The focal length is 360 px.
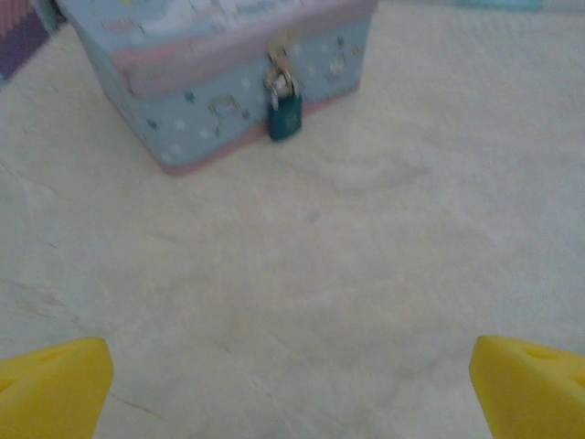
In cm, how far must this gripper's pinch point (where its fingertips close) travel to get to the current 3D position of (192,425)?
8.6

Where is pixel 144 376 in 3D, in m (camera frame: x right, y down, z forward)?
(-0.064, 0.070, 0.160)

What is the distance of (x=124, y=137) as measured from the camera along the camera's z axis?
9.85 inches

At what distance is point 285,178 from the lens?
228 millimetres

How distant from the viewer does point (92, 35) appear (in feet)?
0.60

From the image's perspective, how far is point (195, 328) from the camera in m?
0.17

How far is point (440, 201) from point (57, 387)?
207mm

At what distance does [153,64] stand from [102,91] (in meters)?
0.14

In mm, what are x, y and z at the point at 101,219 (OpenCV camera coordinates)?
(-109, 0, 209)

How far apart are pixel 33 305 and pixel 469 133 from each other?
11.38 inches

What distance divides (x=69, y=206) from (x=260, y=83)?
137 mm

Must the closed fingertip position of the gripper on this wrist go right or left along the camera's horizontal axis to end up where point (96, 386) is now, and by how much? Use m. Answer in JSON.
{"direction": "left", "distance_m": 0.048}

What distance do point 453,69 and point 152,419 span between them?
327 millimetres

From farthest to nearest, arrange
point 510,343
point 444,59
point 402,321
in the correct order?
point 444,59 > point 402,321 > point 510,343

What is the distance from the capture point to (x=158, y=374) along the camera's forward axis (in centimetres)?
16.0

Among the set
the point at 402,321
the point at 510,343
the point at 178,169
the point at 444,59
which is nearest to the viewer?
the point at 510,343

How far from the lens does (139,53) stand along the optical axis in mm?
174

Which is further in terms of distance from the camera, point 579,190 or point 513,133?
point 513,133

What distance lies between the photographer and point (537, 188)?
0.739 ft

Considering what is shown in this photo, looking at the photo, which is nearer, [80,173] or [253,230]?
[253,230]

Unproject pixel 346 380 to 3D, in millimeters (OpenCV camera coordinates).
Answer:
(27, 71, 160)

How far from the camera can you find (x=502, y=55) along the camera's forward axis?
0.31 m

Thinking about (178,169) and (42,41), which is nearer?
(178,169)

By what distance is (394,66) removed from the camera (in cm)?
30.3

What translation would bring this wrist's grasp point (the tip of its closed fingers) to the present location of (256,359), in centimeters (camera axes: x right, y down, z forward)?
(-1.5, 2.9, 7.2)

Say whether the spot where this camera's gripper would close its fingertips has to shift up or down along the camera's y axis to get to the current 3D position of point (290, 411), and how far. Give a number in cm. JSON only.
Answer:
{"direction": "down", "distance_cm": 4.6}

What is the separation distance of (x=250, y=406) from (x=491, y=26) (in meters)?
0.39
